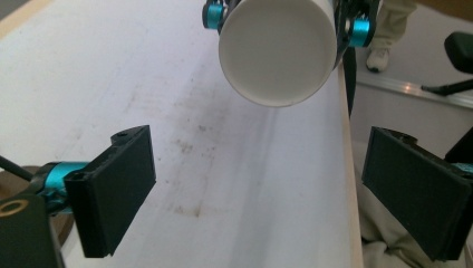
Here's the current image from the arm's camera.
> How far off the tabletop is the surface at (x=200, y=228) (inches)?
It's 0.0 in up.
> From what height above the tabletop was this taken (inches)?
The camera is at 9.0 in.
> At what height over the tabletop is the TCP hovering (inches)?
I'd estimate 5.2 in.
